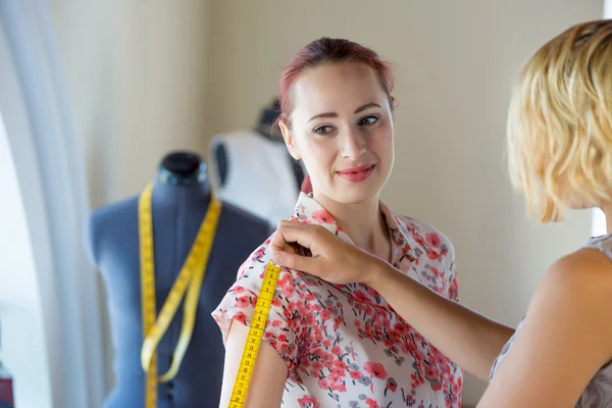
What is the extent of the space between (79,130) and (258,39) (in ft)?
5.88

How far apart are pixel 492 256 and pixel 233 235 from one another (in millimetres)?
2377

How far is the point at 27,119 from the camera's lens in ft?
8.89

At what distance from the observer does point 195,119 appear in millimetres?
4773

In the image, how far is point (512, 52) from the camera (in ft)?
14.5

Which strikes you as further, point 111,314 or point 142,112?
point 142,112

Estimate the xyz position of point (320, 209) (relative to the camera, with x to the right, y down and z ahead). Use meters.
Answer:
(0.03, 0.01, 1.58)

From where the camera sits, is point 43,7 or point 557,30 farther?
point 557,30

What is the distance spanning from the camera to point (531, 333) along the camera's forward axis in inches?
44.1

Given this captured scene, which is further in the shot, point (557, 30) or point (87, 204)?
point (557, 30)

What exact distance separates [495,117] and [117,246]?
262 cm

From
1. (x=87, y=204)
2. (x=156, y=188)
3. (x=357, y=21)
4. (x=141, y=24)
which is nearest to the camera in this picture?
(x=156, y=188)

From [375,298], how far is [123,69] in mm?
2487

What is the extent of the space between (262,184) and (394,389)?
2.39 metres

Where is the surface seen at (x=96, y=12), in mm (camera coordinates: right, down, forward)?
(-886, -808, 3379)

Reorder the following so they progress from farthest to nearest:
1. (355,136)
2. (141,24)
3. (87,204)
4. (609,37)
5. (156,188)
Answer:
(141,24)
(87,204)
(156,188)
(355,136)
(609,37)

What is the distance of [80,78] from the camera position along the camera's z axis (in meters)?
3.24

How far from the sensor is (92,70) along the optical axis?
11.0 ft

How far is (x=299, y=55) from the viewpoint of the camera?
60.2 inches

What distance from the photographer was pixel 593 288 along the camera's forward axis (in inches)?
43.0

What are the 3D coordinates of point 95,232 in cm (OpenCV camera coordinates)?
(-67, 9, 255)

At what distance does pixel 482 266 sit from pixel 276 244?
3348mm

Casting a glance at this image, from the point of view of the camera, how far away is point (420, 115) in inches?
180
